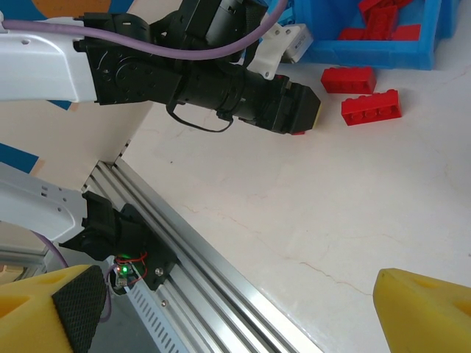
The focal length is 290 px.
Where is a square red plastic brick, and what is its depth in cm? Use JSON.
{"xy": [339, 80], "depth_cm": 37.7}
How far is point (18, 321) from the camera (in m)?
0.06
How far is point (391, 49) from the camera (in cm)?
32.6
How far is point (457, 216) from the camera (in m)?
0.28
